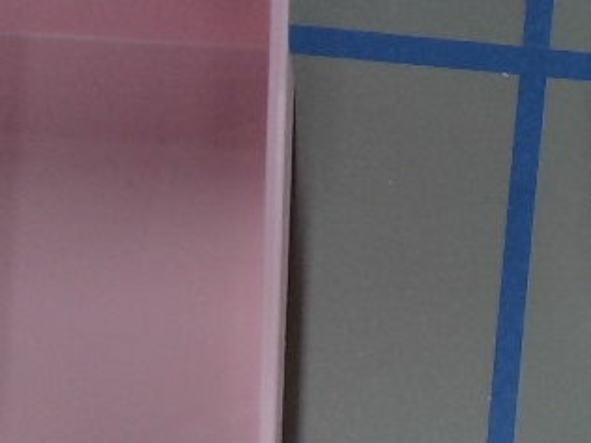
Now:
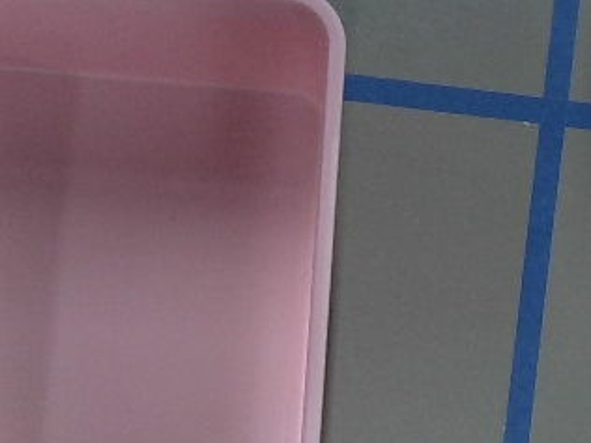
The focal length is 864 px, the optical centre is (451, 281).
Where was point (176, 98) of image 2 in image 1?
[131, 57]
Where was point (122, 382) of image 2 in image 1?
[86, 359]
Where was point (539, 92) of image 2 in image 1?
[518, 40]
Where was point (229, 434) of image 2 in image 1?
[200, 411]
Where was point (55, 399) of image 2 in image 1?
[16, 379]
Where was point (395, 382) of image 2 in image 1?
[373, 353]
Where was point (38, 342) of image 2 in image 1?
out of view
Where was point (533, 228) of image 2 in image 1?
[515, 187]
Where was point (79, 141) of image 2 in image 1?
[30, 106]
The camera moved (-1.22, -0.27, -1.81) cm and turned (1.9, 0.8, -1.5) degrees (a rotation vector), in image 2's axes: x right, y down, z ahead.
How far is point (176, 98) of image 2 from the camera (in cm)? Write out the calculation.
In image 1: (131, 57)
Lens distortion: small
Without the rotation = (131, 57) rotated by (-1.9, -0.8, 1.5) degrees = (125, 78)
Shift in x = 125 - 176 = -51 px
Pixels from centre = 125 - 451 = -326 px
Depth = (focal length × move right - pixels from centre × move ahead) / shift = (864 × (-1.22) - (-326) × (-1.81)) / (-51) = (-1054.08 - 590.06) / (-51) = -1644.14 / (-51) = 32.2 cm
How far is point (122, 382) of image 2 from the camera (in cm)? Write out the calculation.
In image 1: (86, 359)
Lens distortion: small
Without the rotation = (86, 359) rotated by (-1.9, -0.8, 1.5) degrees = (68, 379)
Shift in x = 68 - 122 = -54 px
Pixels from centre = 68 - 451 = -383 px
Depth = (focal length × move right - pixels from centre × move ahead) / shift = (864 × (-1.22) - (-383) × (-1.81)) / (-54) = (-1054.08 - 693.23) / (-54) = -1747.31 / (-54) = 32.4 cm
